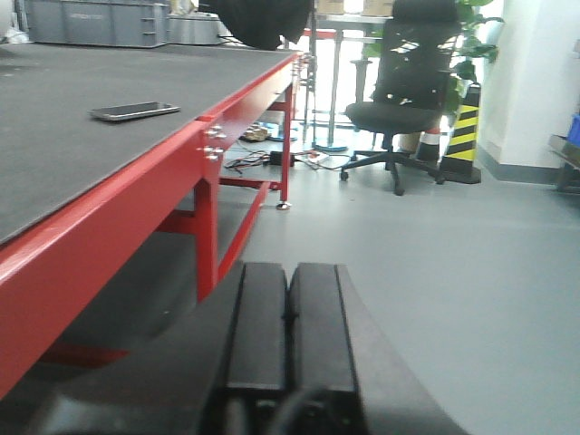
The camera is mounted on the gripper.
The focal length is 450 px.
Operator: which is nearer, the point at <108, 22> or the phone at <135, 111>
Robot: the phone at <135, 111>
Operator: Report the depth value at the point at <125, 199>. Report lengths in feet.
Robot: ~1.8 feet
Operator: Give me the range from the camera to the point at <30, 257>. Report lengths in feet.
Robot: ~1.1 feet
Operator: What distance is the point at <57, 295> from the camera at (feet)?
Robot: ~1.3 feet
